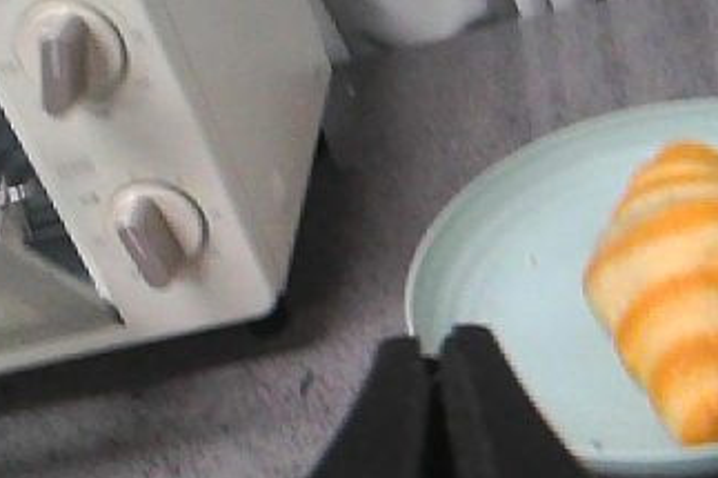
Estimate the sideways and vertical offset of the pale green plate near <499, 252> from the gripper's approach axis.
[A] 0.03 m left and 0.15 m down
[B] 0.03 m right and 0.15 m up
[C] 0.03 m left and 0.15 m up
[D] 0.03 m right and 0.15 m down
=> [D] 0.03 m right and 0.15 m down
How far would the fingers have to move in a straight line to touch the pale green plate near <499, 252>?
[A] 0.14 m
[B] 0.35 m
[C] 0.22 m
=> [B] 0.35 m
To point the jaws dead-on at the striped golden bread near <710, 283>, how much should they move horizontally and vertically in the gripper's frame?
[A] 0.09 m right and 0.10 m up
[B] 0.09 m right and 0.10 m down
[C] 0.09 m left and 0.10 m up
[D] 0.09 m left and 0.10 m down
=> [B] 0.09 m right and 0.10 m down
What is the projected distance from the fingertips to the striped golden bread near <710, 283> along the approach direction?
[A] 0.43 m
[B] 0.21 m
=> [B] 0.21 m
